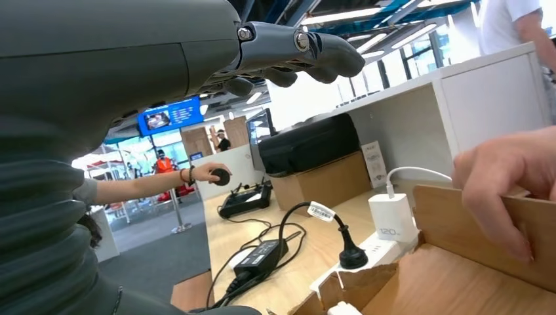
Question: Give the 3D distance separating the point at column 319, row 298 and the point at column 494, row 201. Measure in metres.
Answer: 0.162m.

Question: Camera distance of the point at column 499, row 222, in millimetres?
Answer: 186mm.

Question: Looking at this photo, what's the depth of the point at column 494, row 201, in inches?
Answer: 7.3in.

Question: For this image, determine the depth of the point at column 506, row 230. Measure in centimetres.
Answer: 18.6cm.

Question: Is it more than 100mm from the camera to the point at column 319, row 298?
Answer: Yes.

